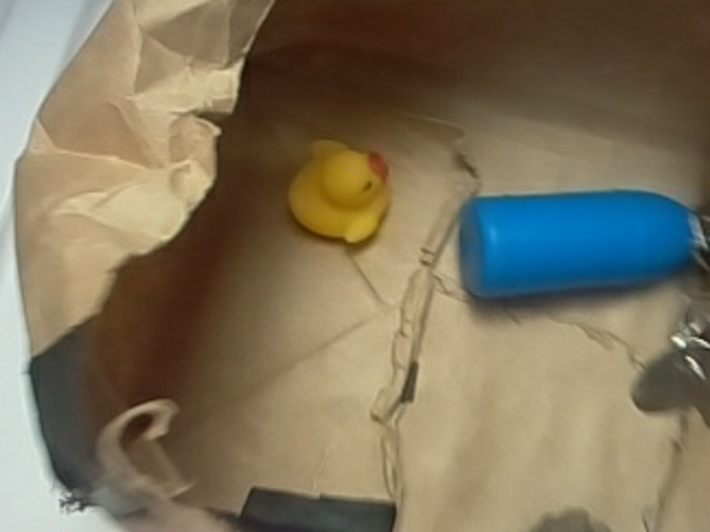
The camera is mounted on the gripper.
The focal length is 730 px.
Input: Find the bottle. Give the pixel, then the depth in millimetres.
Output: (x=581, y=239), 229mm
